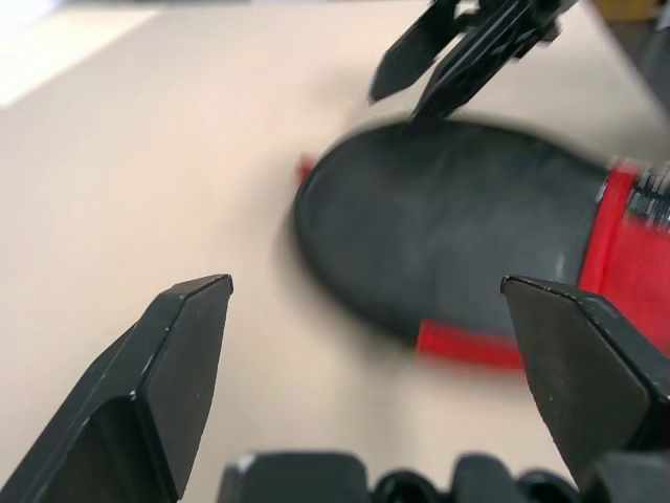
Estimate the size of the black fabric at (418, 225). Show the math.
Actual span ≈ 14.1 cm
Endpoints: (297, 193), (579, 268)
Span in pixels = √((579 − 297)² + (268 − 193)²) = 292 px
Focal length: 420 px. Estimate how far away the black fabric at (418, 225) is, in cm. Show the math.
Depth = focal length × actual span / span in pixels = 420 × 14.1 / 292 = 20.3 cm
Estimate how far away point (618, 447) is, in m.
0.063
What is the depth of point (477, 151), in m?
0.236
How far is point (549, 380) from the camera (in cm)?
8.2
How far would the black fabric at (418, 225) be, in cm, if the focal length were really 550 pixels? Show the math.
Depth = focal length × actual span / span in pixels = 550 × 14.1 / 292 = 26.6 cm
